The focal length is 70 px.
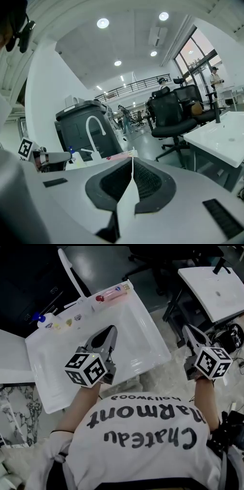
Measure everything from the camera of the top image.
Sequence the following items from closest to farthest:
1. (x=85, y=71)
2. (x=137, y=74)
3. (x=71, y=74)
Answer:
(x=71, y=74)
(x=85, y=71)
(x=137, y=74)

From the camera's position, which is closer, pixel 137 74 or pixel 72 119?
pixel 72 119

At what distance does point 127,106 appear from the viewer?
5.935m

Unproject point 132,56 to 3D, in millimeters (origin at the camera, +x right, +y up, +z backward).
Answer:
(623, 4829, -4349)

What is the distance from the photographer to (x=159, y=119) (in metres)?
1.123

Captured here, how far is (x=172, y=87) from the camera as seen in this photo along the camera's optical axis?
4.460 m

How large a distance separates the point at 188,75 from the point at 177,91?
500.3cm

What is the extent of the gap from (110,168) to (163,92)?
146.7cm

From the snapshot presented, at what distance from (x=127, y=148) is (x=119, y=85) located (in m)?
5.728

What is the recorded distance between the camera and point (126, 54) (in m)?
4.133

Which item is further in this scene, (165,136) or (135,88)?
(135,88)

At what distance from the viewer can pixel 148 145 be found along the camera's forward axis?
5.260 ft

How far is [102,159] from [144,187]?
45.7 cm

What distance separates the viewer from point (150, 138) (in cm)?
200.3

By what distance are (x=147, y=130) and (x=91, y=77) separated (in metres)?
5.770

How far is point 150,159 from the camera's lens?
3.468 ft

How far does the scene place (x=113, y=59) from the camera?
170.89 inches

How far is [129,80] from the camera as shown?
602.1 cm

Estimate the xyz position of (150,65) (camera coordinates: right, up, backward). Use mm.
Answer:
(2382, 5086, -5232)

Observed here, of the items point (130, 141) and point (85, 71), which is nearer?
point (130, 141)

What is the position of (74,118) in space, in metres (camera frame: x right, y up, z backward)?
(-0.492, 0.036, -0.710)

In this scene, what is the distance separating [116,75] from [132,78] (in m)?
1.489

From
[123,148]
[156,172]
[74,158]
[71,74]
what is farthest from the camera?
[71,74]
